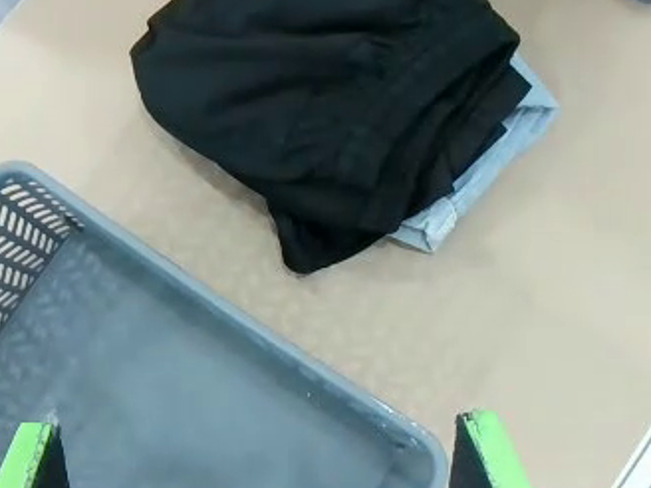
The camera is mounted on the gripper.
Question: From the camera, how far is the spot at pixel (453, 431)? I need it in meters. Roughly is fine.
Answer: About 0.48 m

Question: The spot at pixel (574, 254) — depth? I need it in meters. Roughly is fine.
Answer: About 0.50 m

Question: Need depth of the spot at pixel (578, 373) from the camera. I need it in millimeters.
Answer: About 482 mm

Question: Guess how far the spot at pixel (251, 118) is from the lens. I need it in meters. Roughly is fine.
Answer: About 0.44 m

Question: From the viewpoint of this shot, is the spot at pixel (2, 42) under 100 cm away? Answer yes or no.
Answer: Yes

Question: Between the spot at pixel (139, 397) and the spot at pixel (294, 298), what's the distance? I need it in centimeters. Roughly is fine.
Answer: About 13 cm

